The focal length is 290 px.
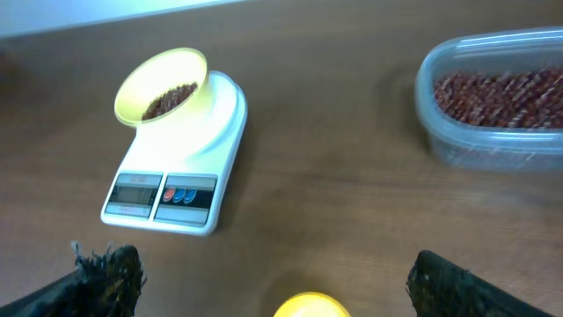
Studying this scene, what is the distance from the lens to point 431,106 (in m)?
0.238

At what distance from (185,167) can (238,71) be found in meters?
0.193

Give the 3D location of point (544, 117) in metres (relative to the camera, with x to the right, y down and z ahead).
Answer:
(0.229, -0.035, 0.244)

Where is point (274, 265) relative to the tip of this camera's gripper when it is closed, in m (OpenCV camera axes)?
(-0.004, 0.068, 0.177)

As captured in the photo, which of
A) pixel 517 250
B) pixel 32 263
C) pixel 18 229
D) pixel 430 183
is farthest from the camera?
pixel 18 229

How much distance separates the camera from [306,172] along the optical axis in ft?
1.050

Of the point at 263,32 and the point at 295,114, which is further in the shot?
the point at 263,32

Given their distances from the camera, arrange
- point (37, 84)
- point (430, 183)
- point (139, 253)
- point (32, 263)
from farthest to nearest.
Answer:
point (37, 84)
point (32, 263)
point (139, 253)
point (430, 183)

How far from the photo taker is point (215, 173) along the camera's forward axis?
0.322m

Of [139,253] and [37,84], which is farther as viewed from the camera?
[37,84]

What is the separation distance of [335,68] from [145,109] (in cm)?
26.4

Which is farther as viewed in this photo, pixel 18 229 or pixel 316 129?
pixel 18 229

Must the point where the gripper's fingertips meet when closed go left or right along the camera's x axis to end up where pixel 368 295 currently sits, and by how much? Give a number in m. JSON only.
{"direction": "right", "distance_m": 0.075}

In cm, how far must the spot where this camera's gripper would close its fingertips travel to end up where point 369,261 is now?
18.7

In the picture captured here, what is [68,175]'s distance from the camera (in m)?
0.417

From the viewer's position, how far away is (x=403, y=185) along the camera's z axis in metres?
0.284

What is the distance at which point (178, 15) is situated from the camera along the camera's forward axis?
61.4 centimetres

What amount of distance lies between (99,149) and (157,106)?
5.38 inches

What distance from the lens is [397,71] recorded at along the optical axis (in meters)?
0.368

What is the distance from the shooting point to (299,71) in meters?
0.416

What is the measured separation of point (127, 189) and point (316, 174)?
0.227 meters

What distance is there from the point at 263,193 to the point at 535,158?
0.246m

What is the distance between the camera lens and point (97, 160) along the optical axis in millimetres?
419

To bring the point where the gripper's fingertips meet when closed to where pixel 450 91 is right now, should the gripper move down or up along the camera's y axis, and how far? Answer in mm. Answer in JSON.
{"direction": "up", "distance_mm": 99}

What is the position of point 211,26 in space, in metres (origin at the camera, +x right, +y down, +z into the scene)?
(-0.131, -0.253, 0.550)

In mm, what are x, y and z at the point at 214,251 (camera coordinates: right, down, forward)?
(-67, 97, 295)
